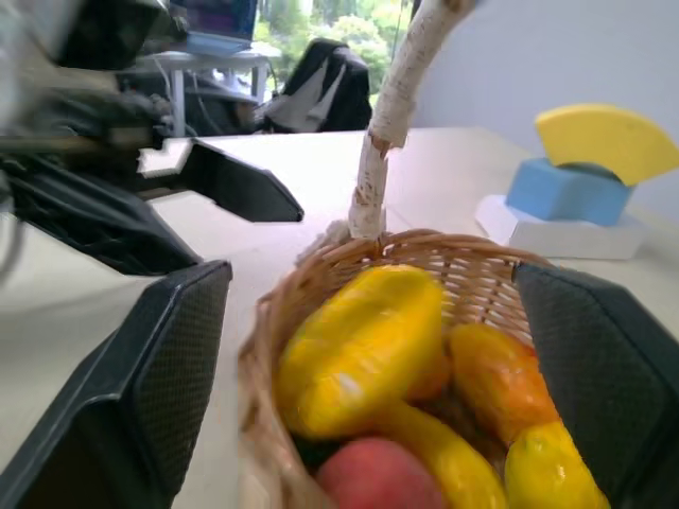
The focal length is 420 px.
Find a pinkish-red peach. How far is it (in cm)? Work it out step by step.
Location: (376, 477)
Opposite edges: (318, 473), (428, 473)
Span in the image = 428 - 318 = 110 px
Real span ~ 4.3 cm
Distance from the camera = focal length * real span / span in the image = 420 * 4.3 / 110 = 16.4 cm
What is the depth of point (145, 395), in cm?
6.1
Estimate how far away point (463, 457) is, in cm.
18.6
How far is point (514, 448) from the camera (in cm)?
18.8
